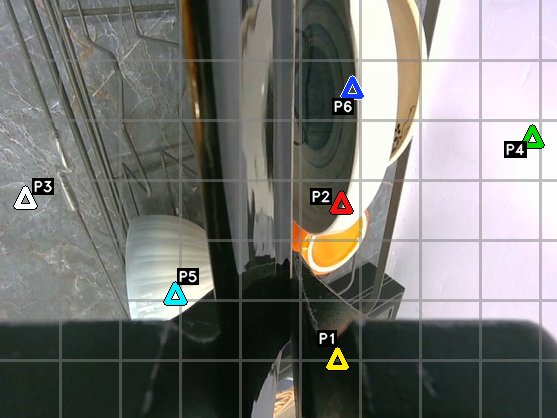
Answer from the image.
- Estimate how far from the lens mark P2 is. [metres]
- Approx. 0.184 meters.
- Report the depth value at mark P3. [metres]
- Approx. 0.245 meters.
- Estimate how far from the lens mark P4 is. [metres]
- Approx. 0.395 meters.
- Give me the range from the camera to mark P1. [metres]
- Approx. 0.046 meters.
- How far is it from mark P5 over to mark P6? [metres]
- Approx. 0.161 meters.
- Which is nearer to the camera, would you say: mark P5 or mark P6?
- Mark P6.
